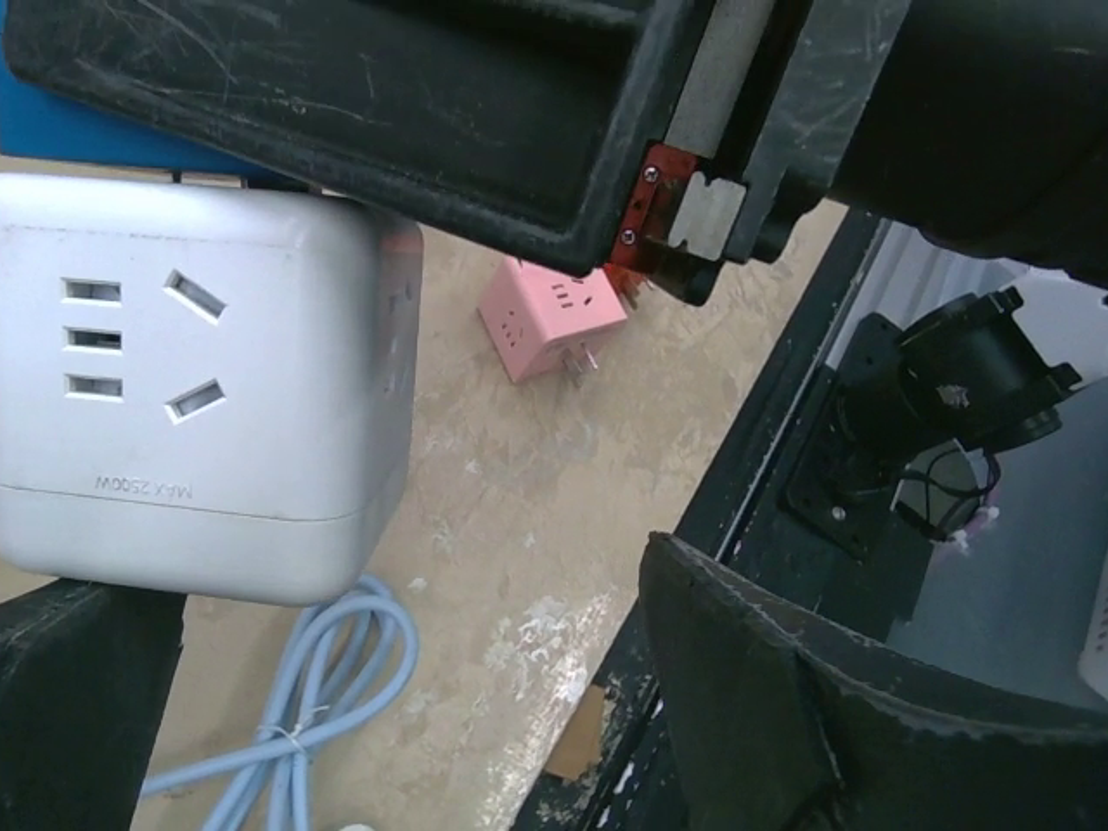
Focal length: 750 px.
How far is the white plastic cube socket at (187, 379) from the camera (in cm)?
10.3
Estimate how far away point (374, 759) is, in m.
0.36
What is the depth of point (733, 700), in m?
0.10
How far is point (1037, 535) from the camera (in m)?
0.54
